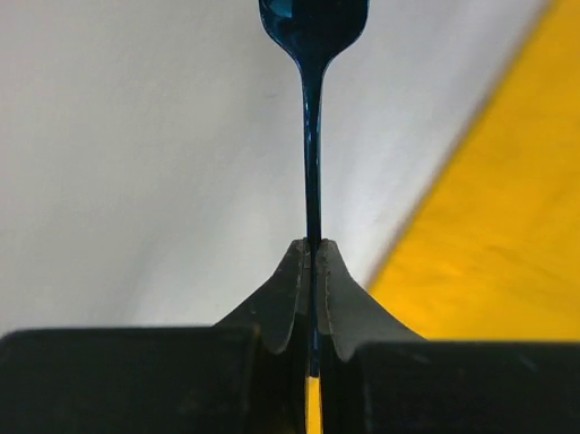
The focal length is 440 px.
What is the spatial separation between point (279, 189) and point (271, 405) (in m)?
0.17

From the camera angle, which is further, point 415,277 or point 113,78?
point 415,277

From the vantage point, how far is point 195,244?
0.24m

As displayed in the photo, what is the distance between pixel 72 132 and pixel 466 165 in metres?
0.19

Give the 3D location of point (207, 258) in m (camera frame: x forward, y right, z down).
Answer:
(0.245, -0.045, 0.022)

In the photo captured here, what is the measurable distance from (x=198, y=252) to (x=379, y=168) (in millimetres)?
107

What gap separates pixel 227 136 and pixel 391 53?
0.280ft

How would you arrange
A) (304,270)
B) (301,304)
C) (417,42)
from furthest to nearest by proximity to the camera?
(417,42) > (304,270) > (301,304)

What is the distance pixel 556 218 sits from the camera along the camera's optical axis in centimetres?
22.1

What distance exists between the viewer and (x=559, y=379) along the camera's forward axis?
3.1 centimetres

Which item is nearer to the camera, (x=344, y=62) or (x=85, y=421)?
(x=85, y=421)

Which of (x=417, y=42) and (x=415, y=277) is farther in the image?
(x=415, y=277)

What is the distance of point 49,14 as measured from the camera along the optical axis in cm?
19.4

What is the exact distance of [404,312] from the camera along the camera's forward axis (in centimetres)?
25.3

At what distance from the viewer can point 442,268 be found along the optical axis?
23.8 centimetres

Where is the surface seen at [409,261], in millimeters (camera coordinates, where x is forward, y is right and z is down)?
(238, 65, 24)

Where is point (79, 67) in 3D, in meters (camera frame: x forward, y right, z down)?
(0.203, -0.097, -0.069)

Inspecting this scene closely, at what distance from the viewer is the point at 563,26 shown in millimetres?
181

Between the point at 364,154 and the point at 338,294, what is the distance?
0.13 m

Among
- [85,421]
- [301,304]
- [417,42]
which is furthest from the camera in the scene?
[417,42]

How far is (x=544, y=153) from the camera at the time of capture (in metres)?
0.21

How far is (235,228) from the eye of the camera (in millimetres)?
236

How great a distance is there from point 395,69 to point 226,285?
0.479 ft
